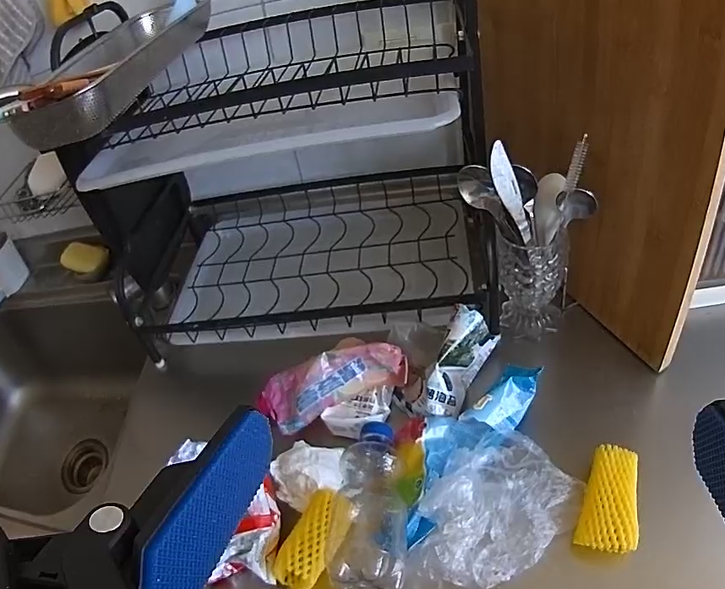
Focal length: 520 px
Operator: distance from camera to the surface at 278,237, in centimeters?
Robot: It's roughly 67.8cm from the lens.
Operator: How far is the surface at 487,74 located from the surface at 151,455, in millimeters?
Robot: 546mm or so.
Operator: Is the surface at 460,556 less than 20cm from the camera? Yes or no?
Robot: no
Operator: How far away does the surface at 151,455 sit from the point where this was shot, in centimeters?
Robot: About 50.9cm from the camera.
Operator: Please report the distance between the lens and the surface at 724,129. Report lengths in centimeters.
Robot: The surface at 724,129 sits about 27.2cm away.
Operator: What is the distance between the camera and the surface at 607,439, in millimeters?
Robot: Its depth is about 418mm.
